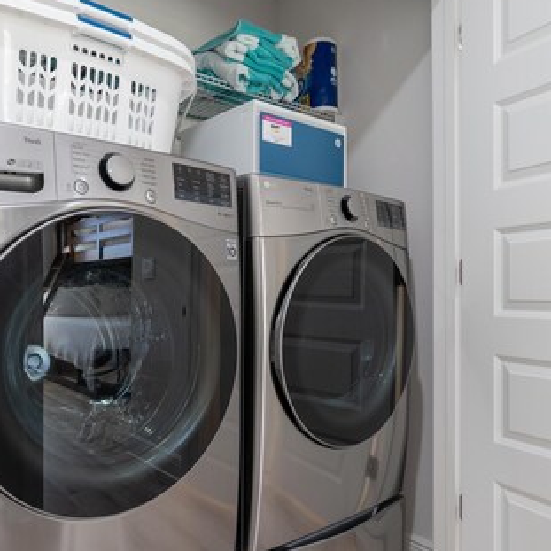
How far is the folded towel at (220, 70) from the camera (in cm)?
157.1
